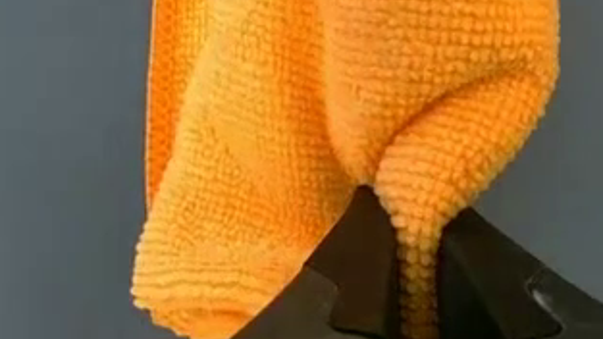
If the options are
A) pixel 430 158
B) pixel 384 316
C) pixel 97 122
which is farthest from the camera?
pixel 97 122

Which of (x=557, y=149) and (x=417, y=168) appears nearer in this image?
(x=417, y=168)

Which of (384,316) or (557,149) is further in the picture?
(557,149)

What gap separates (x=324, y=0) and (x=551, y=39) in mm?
37

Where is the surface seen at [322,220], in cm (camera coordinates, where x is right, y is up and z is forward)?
(0.4, -0.9, 11.3)

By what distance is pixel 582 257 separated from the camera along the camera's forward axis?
14.1 cm

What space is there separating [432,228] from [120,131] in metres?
0.08

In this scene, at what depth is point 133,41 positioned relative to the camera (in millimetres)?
141

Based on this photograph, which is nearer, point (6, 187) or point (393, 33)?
point (393, 33)

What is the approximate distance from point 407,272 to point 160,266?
51mm

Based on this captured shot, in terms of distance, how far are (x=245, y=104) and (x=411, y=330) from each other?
50 mm

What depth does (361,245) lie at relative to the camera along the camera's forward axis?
0.08m

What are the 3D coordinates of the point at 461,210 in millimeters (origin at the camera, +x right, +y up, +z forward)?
(24, -6, 92)

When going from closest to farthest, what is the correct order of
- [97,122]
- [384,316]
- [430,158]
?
[384,316], [430,158], [97,122]

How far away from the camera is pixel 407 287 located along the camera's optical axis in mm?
87

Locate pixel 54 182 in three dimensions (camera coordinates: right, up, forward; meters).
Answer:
(-0.053, -0.002, 0.141)

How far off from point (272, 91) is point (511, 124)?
1.69 inches

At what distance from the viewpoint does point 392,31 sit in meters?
0.09

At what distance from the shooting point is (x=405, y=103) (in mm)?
93

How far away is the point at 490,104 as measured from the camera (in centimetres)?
9.1

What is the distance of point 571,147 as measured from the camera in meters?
0.14

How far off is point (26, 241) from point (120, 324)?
0.089ft

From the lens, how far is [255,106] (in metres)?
0.11
